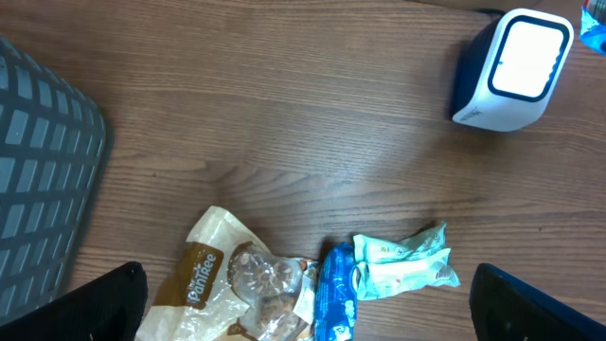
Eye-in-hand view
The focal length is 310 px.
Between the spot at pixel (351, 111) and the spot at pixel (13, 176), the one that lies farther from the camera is the spot at pixel (351, 111).
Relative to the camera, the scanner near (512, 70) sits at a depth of 34 cm.
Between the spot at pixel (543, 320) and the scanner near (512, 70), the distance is 36 cm.
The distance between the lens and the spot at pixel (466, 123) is 41 cm.
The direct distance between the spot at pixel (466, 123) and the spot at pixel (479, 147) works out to 4 cm.
